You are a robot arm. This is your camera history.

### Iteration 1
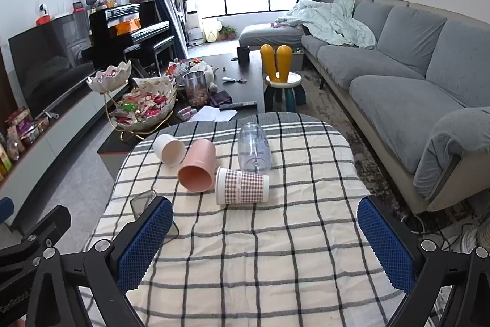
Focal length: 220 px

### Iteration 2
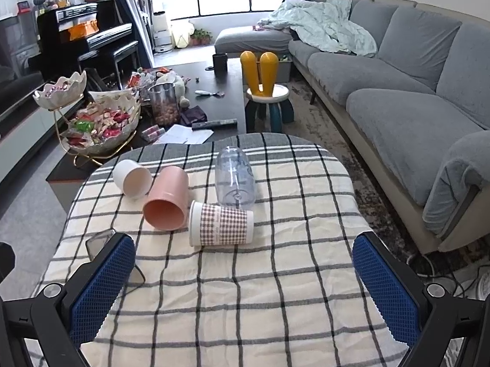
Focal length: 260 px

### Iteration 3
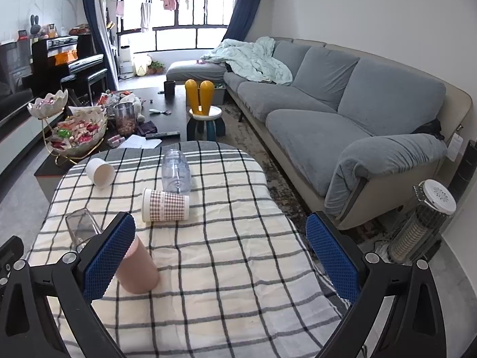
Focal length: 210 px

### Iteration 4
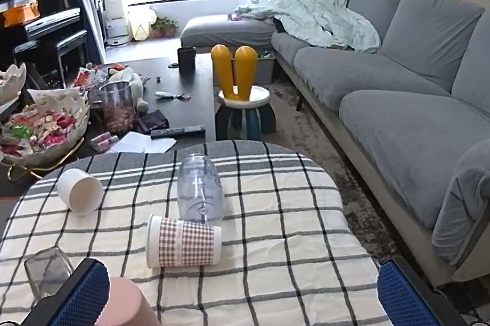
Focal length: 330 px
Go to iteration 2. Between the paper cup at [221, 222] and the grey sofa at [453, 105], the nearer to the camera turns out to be the paper cup.
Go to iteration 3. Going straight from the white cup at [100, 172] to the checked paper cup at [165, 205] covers twenty-one centimetres.
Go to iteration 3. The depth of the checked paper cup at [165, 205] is thirty-nine centimetres.
